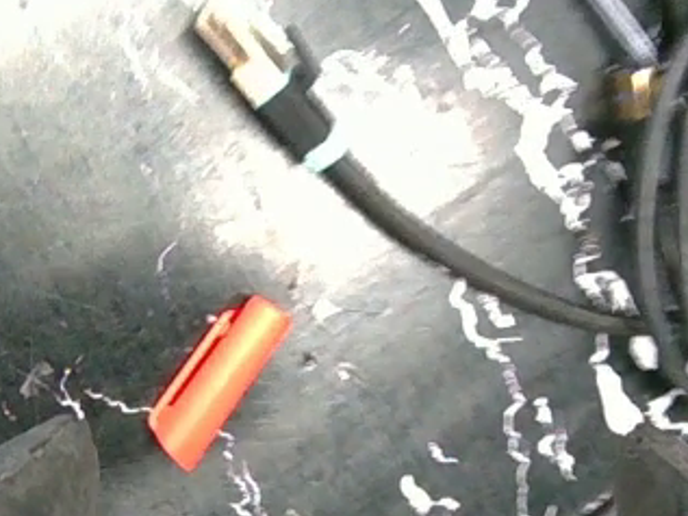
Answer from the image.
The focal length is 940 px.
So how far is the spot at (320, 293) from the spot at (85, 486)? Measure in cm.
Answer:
9.6
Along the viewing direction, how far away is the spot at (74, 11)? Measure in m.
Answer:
0.202
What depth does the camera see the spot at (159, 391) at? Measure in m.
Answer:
0.218
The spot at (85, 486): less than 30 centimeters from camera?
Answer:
Yes.
